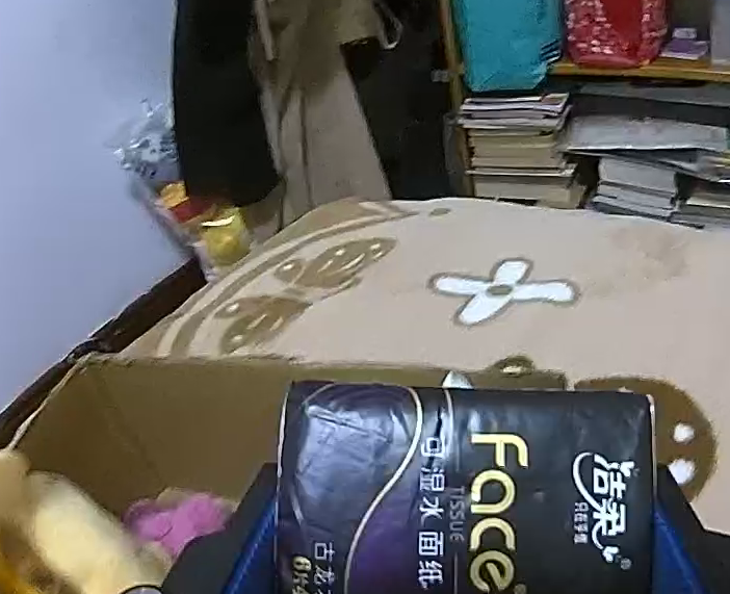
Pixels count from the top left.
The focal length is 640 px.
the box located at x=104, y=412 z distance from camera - 32.7cm
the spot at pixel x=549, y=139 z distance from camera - 112.8cm
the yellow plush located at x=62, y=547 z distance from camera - 21.4cm
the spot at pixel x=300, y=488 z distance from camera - 10.3cm
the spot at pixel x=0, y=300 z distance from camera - 110.9cm
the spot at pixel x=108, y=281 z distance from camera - 131.1cm
